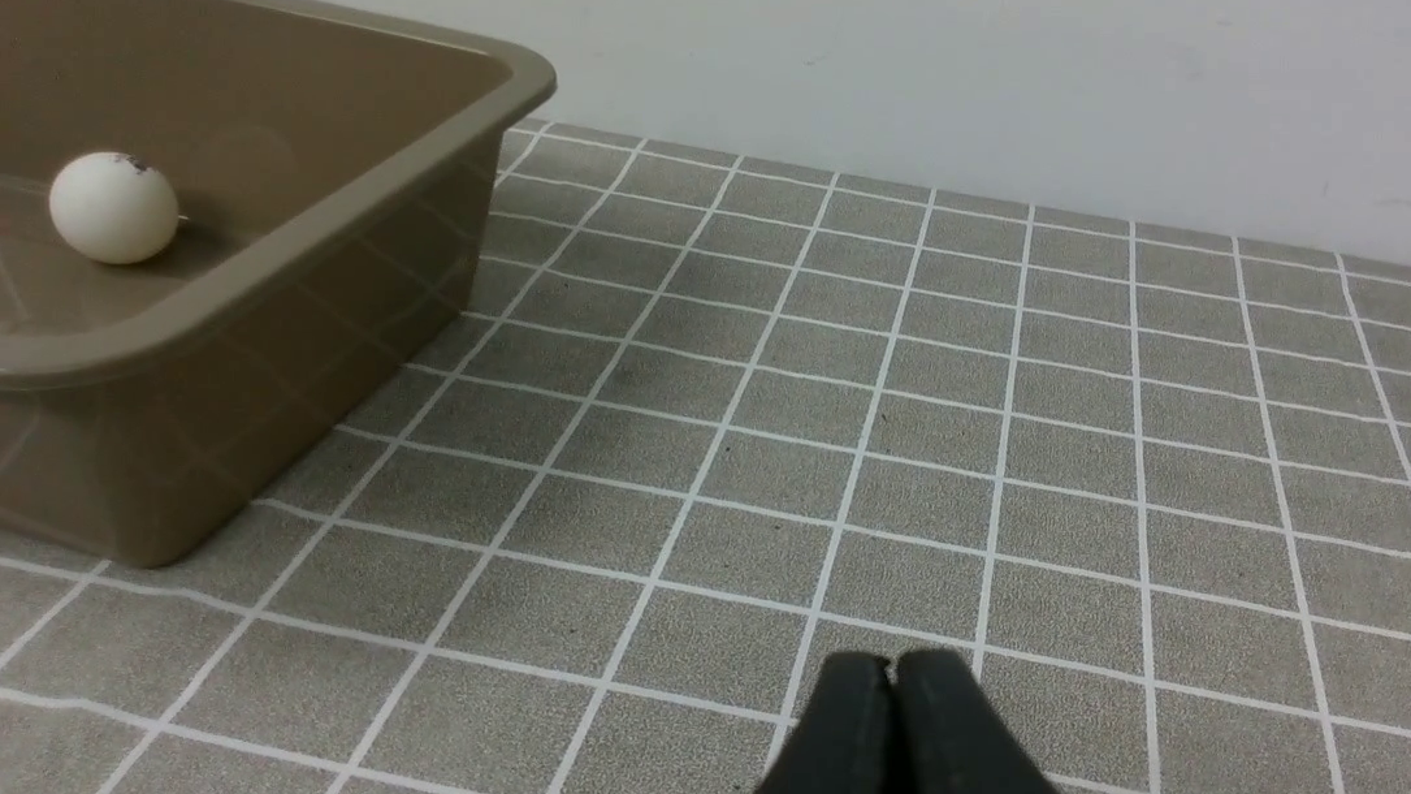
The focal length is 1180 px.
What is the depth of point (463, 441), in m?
0.39
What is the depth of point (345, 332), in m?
0.37
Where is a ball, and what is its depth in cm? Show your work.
Position in the image: (112, 207)
Endpoints: (89, 258), (137, 160)
Size in pixels = sqrt((137 - 89)**2 + (258 - 160)**2) = 109 px
True size ~ 3.9 cm
Depth = focal length * true size / size in pixels = 1180 * 3.9 / 109 = 42.2 cm
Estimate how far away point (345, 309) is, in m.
0.36
